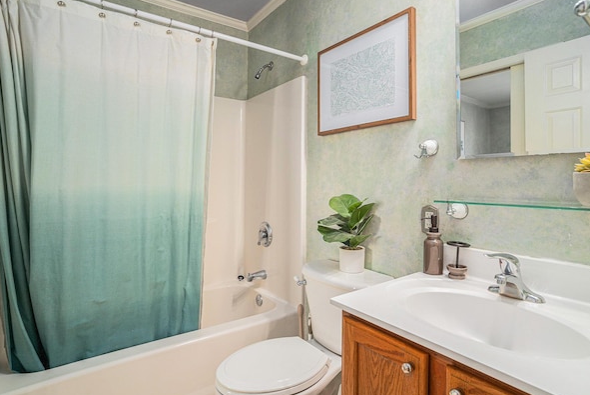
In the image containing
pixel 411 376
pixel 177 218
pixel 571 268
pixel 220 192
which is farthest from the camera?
pixel 220 192

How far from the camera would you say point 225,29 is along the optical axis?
2.45 metres

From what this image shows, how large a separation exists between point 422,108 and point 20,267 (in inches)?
69.2

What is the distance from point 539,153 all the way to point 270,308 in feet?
5.56

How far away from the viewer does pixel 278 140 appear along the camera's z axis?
6.96ft

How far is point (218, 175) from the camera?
246 centimetres

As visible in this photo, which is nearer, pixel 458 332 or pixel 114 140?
pixel 458 332

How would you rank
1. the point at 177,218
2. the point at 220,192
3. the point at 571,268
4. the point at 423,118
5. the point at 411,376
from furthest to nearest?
the point at 220,192 → the point at 177,218 → the point at 423,118 → the point at 571,268 → the point at 411,376

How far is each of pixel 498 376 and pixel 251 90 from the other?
94.0 inches

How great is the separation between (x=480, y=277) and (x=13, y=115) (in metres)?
1.82

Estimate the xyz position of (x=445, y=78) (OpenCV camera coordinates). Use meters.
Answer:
(0.57, -0.45, 1.18)

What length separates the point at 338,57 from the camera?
163cm

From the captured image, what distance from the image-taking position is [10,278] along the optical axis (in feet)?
4.05

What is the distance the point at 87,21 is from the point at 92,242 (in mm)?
962

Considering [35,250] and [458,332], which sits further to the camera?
[35,250]

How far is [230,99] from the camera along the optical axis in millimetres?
2483

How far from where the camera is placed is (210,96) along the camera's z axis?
163 cm

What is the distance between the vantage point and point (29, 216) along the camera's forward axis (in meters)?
1.26

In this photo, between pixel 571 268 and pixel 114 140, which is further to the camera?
pixel 114 140

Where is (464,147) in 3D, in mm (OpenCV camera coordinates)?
(607, -179, 1115)

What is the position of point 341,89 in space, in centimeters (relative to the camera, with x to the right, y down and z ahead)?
(24, -56, 162)

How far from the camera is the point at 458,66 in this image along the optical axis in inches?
44.3

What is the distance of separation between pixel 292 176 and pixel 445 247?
105 centimetres
